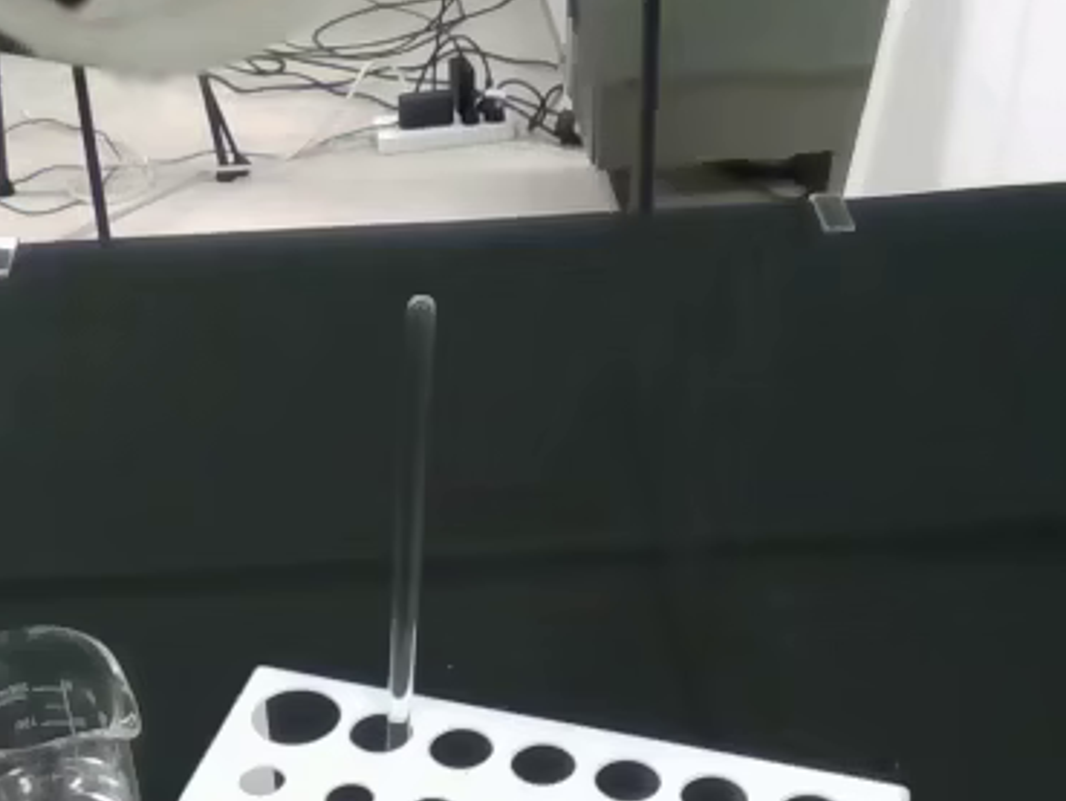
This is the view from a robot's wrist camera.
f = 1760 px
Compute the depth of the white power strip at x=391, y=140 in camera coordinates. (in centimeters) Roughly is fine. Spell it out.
Two hundred ninety-two centimetres.
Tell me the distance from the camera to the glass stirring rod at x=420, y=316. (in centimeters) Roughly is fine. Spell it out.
Fifty-one centimetres.
